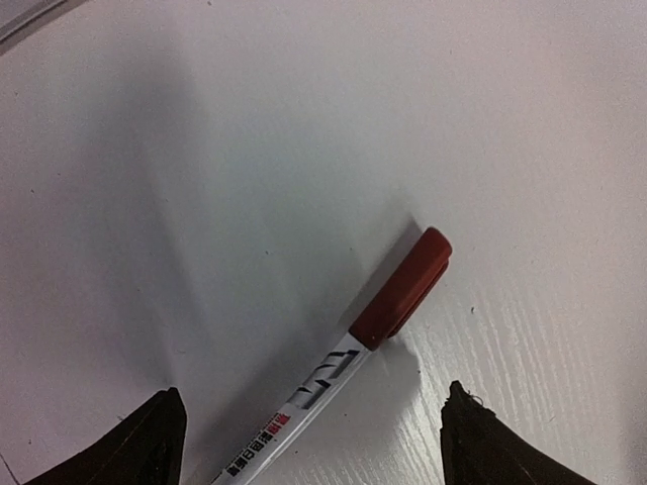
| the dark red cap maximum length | 0.042 metres |
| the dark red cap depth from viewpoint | 0.104 metres |
